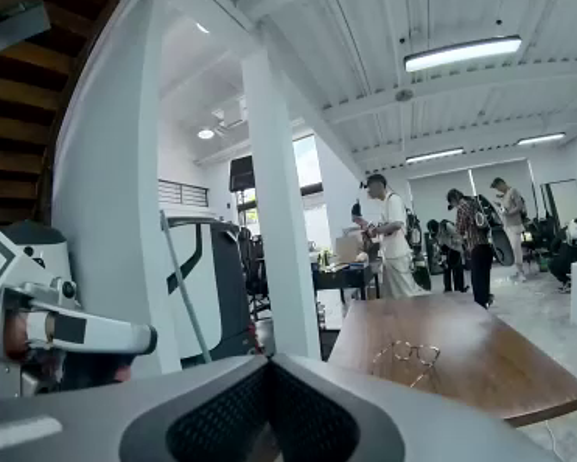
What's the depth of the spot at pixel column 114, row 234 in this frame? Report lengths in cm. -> about 89.3 cm
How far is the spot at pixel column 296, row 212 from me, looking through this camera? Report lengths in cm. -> about 153.9 cm
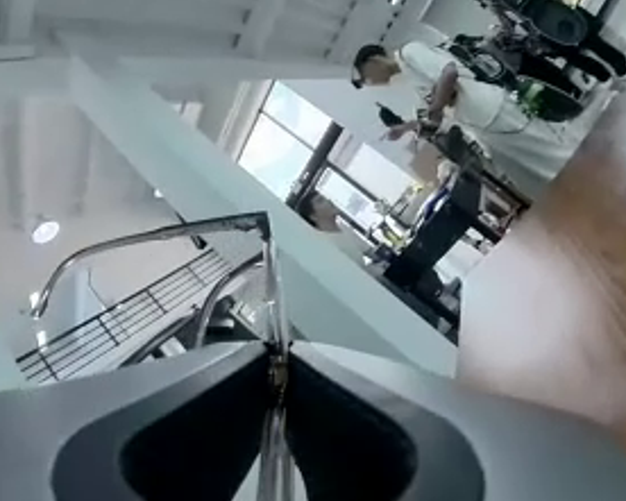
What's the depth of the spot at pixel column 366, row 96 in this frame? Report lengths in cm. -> about 553.3 cm
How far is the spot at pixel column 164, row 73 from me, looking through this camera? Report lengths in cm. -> about 188.5 cm
